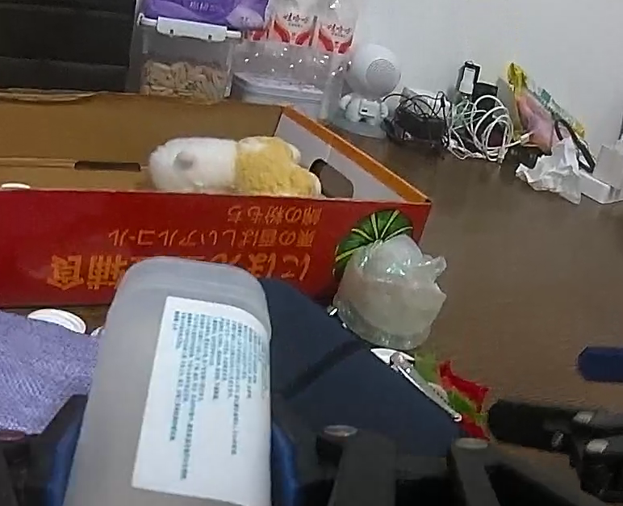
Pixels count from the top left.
What is the depth value of the spot at pixel <170, 28>?
Answer: 609 mm
How distant is the spot at pixel <488, 367> from the spot at pixel <9, 252>?
Answer: 287 mm
If I'm looking through this camera, how far away is the spot at pixel <488, 367>?
Answer: 366 mm
Which one's nearer, the spot at pixel <200, 447> or the spot at pixel <376, 273>?
Answer: The spot at pixel <200, 447>
Is the spot at pixel <33, 24> more distant from the camera than 310 mm? True or false?
Answer: True
